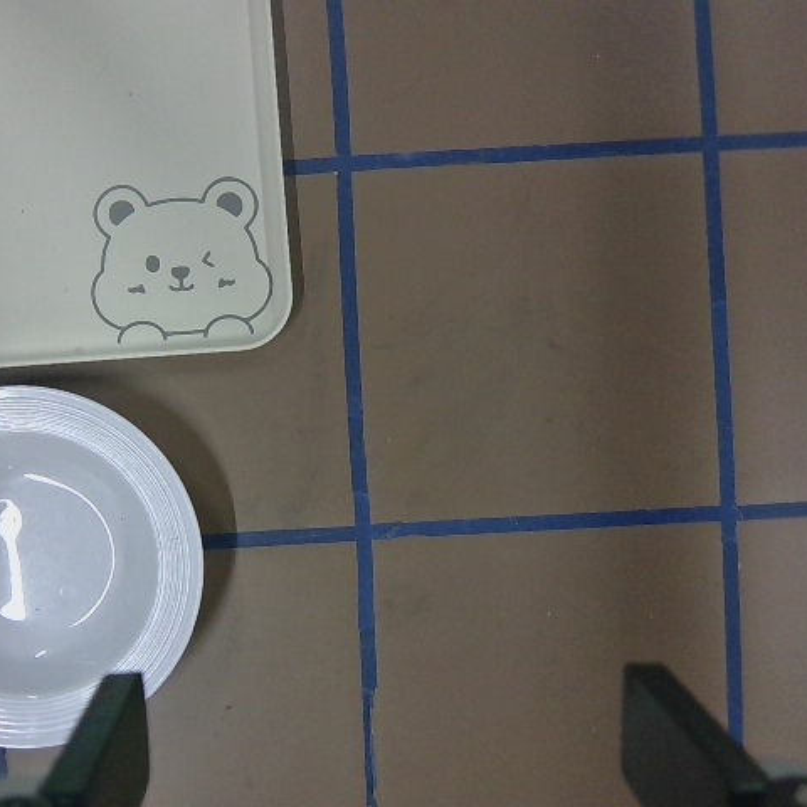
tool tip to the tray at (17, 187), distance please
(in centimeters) 44.2 cm.
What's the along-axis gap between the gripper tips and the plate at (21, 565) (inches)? That'd be 13.3 in.
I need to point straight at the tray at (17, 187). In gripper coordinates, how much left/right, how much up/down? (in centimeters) It's 20.8 cm left and 16.4 cm up.
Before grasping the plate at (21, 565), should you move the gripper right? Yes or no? no
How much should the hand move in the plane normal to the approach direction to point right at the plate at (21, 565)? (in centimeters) Shift 20.7 cm left and 7.8 cm down.
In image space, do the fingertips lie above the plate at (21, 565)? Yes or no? No.
